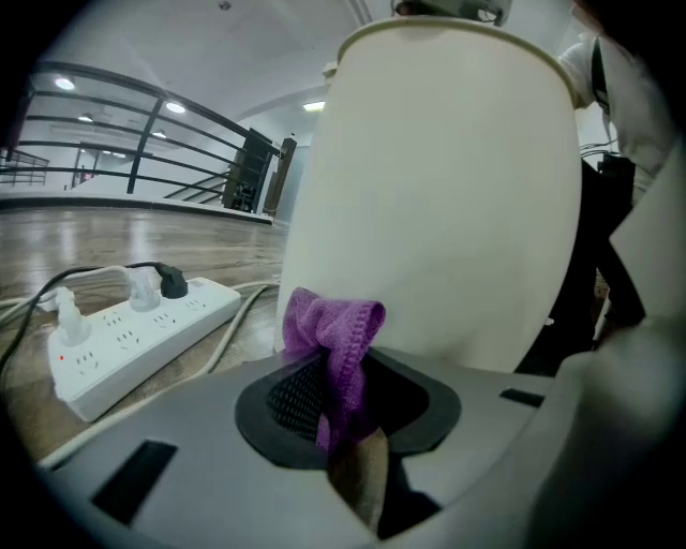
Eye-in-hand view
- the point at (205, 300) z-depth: 15 cm
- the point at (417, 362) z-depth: 7 cm
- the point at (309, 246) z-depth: 12 cm
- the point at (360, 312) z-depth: 9 cm
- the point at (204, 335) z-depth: 13 cm
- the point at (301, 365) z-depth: 7 cm
